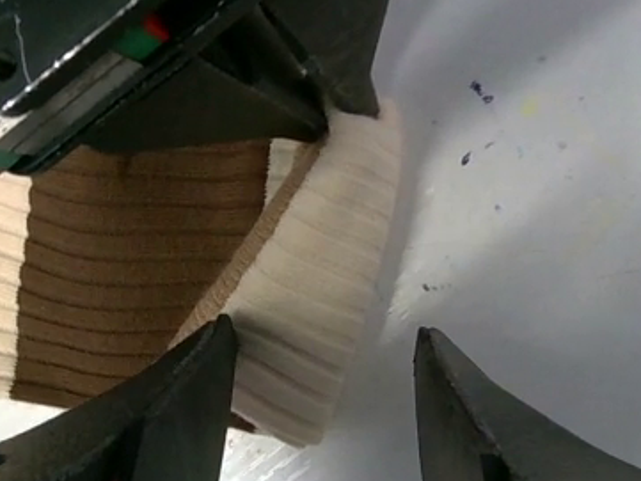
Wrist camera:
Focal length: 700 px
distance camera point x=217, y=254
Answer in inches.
I'd estimate 6.7 in.

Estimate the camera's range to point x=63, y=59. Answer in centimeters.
I'd say 7.5 cm.

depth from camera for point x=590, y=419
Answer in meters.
0.151 m, roughly.

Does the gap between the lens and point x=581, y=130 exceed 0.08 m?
yes

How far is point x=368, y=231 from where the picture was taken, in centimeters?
It's roughly 15.6 cm from the lens.

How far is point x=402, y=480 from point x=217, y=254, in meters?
About 0.069 m, straight-line.

